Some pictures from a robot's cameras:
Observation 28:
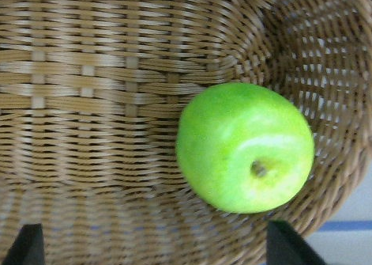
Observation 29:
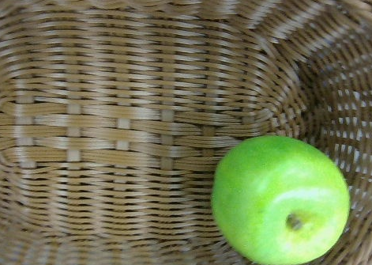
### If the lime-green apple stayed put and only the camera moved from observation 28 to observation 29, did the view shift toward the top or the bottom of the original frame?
the top

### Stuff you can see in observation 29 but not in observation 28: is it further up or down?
up

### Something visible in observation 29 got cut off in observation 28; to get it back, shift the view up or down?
up

